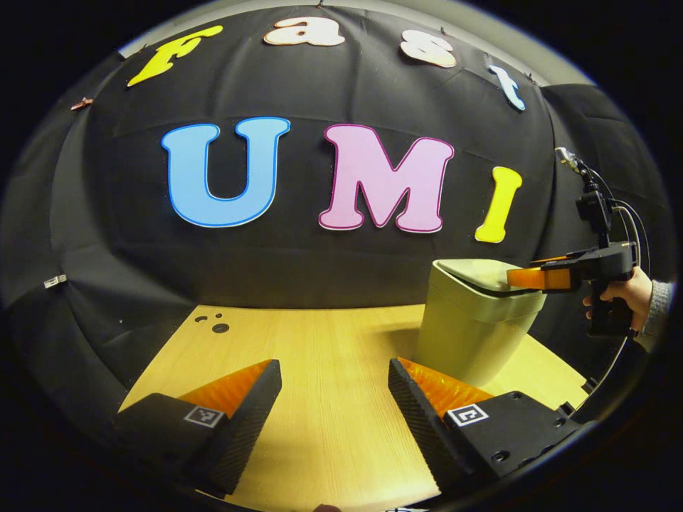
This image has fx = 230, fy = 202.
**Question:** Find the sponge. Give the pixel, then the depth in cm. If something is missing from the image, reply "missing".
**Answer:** missing

**Question:** How far off is the spot at <378, 158> from the pale green garbage bin at <474, 331>? If something is missing from the image, reply "missing".
**Answer:** 46.4 centimetres

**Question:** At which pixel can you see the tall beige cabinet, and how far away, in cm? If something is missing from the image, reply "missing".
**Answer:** missing

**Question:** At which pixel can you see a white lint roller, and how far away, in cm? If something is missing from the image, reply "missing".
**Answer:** missing

**Question:** How far into the scene is the spot at <373, 294>, counting from the camera?
**Answer:** 69.5 centimetres

**Question:** Find the wooden table and give the pixel. If something is missing from the image, reply "missing".
**Answer:** <314, 355>

